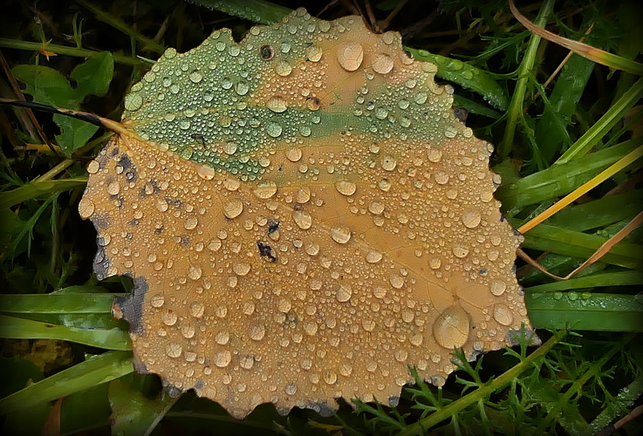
Input: Give an estimate of the distance between the yellow dried leaf fragment at (303,219) and the green grass blade at (560,178).
A) 0.036 metres B) 0.013 metres C) 0.025 metres D) 0.018 metres
Output: A)
Input: I need to know if the blade of grass under leaf at (591,282) is closer than 0.059 metres to the camera.
A) No B) Yes
Output: A)
Input: So is the water droplet at (452,328) further from the camera than 0.17 metres, would you say?
A) Yes B) No
Output: B)
Input: How long would a straight line from the water droplet at (452,328) to the blade of grass under leaf at (591,282) be?
A) 0.022 metres B) 0.043 metres
Output: A)
Input: what is distance of the dark blemish on leaf at (134,306) to the camera
A) 0.156 metres B) 0.055 metres C) 0.263 metres D) 0.092 metres
Output: D)
Input: How far does the green grass blade at (560,178) lie from the point of view of this shot?
A) 0.065 metres B) 0.103 metres
Output: B)
Input: What distance separates the yellow dried leaf fragment at (303,219) from the camera?
A) 0.093 metres B) 0.299 metres C) 0.137 metres D) 0.203 metres
Output: A)
Input: From the camera, how far is the spot at pixel (557,266)?
A) 0.222 metres B) 0.472 metres C) 0.105 metres D) 1.004 metres
Output: C)
